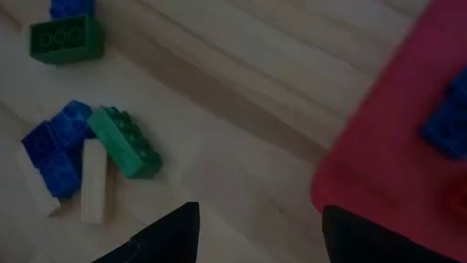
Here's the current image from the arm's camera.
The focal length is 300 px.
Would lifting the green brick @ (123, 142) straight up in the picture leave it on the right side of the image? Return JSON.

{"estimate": "no"}

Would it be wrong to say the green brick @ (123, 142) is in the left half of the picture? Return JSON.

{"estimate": "no"}

